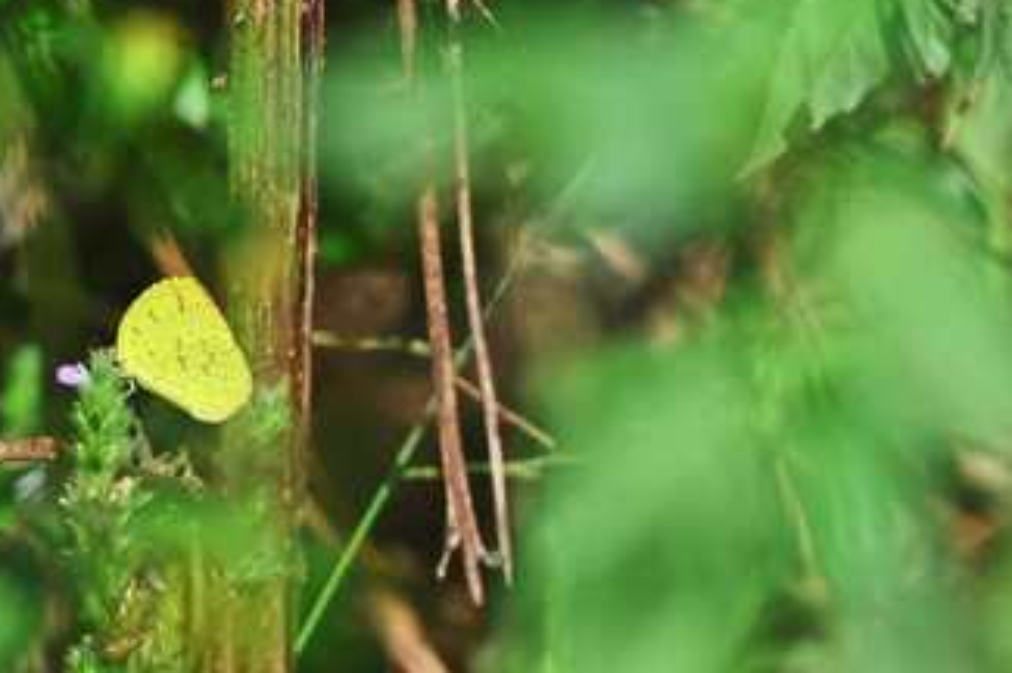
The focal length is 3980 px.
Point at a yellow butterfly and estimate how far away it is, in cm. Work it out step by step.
Location: (185, 350)
Endpoints: (141, 297), (235, 412)
Span in the image = √((235 - 141)² + (412 - 297)²) = 149 px
Physical span ≈ 2.3 cm
Depth = focal length × physical span / span in the image = 3980 × 2.3 / 149 = 61.4 cm
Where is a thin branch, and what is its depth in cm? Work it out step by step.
Location: (428, 353)
Endpoints: (316, 331), (555, 440)
Span in the image = √((555 - 316)² + (440 - 331)²) = 263 px
Physical span ≈ 4.5 cm
Depth = focal length × physical span / span in the image = 3980 × 4.5 / 263 = 68.1 cm
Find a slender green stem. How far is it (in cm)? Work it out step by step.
Location: (359, 537)
Endpoints: (294, 655), (425, 419)
Span in the image = √((425 - 294)² + (655 - 419)²) = 270 px
Physical span ≈ 4.5 cm
Depth = focal length × physical span / span in the image = 3980 × 4.5 / 270 = 66.3 cm
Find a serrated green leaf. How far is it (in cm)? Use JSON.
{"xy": [823, 60], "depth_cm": 64.2}
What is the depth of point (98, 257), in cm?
76.5
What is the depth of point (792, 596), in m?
0.736
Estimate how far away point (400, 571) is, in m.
0.803
